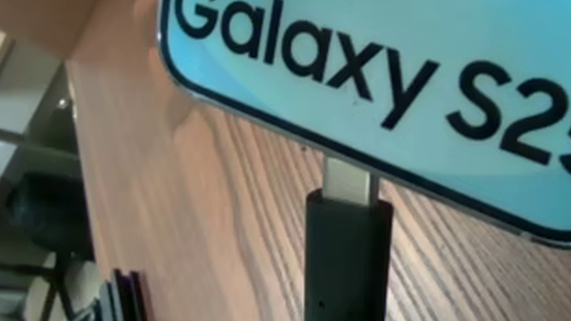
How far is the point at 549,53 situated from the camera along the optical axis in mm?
59

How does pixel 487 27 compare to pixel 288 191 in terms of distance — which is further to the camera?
pixel 288 191

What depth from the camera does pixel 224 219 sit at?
393 millimetres

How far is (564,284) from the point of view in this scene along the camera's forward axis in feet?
0.670

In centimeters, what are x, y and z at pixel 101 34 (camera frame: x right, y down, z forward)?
(-20.1, -14.0, 69.1)

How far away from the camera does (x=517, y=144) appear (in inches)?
2.45

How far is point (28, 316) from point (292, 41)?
3.112m

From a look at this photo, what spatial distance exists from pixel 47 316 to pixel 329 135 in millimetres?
2940

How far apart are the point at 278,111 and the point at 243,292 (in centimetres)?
28.9

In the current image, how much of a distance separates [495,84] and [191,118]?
1.356 feet

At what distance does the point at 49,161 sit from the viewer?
2.421 meters

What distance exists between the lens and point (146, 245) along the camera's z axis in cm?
47.2

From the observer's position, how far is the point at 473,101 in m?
0.065

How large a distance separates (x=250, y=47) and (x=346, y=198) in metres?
0.024

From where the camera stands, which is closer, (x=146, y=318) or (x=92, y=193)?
(x=146, y=318)

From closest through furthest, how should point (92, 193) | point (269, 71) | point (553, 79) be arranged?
point (553, 79), point (269, 71), point (92, 193)

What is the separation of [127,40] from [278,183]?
333mm

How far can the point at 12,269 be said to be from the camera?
102.70 inches

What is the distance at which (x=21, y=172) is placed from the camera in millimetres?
2439

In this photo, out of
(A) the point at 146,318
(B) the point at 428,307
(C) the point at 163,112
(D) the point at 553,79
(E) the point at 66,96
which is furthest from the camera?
(E) the point at 66,96

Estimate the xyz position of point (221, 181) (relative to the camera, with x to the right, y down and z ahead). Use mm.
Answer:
(-41, 14, 409)

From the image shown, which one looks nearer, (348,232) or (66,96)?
(348,232)

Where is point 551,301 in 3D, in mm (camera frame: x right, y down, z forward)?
(94, 50, 206)
